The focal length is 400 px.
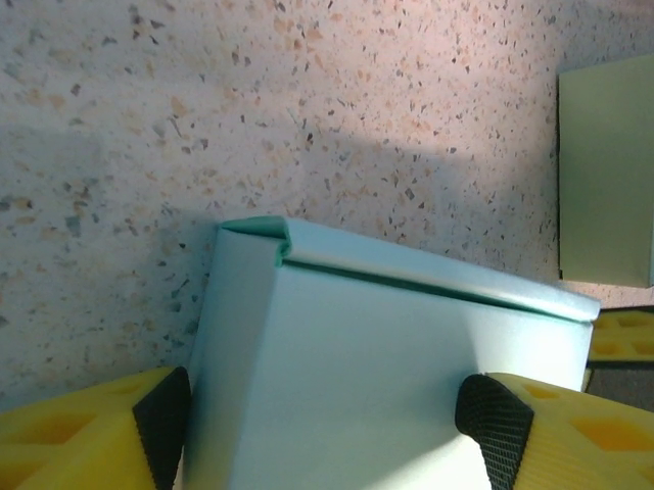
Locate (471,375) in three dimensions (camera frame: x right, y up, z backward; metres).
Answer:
(0.034, -0.031, -0.094)

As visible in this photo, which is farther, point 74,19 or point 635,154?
point 635,154

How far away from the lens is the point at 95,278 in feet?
0.28

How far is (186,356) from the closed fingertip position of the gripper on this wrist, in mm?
38

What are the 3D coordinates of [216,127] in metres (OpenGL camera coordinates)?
(-0.027, 0.029, -0.097)

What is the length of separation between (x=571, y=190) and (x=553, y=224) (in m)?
0.02

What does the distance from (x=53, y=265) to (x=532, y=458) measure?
9.8cm

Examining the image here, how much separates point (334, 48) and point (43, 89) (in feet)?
0.24

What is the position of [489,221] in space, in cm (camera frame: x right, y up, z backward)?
(7.0, 1.0, -17.1)

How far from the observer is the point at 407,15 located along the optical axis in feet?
0.42

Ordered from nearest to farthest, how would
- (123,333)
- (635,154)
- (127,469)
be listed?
1. (127,469)
2. (123,333)
3. (635,154)

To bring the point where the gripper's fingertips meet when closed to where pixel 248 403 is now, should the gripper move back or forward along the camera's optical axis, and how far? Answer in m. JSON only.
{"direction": "back", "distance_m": 0.025}

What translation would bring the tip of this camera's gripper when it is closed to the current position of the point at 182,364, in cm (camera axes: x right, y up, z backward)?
(-3.7, 0.4, -0.6)

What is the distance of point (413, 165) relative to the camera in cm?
13.9

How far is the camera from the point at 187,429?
9.0 centimetres

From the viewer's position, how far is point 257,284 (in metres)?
0.07

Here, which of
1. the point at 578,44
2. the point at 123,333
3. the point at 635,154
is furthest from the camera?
the point at 578,44

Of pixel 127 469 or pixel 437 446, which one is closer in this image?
pixel 127 469

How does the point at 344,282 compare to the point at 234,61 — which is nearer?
the point at 344,282

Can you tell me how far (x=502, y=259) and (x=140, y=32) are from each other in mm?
162

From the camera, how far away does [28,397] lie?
8.1 cm

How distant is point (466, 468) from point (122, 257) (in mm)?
97

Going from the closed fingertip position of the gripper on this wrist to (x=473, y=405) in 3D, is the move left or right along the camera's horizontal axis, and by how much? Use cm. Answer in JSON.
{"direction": "right", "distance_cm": 3.3}

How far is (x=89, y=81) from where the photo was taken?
0.08 meters

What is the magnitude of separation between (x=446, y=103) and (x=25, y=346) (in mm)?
143

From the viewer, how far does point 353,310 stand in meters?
0.07

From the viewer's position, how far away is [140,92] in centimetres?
8.6
